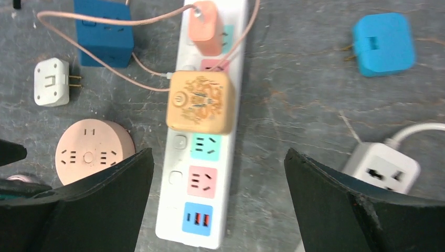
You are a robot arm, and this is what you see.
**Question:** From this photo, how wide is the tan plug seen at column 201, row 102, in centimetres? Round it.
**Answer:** 6 centimetres

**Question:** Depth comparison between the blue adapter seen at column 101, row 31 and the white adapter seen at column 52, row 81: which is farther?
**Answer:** It's the white adapter.

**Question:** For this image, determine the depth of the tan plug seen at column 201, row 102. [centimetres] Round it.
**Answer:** 20 centimetres, roughly.

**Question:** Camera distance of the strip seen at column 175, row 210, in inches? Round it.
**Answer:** Depth: 10 inches.

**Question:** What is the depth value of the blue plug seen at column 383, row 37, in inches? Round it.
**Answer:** Around 9 inches.

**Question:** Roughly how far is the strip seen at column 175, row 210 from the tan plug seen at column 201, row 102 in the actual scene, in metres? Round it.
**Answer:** roughly 0.14 metres

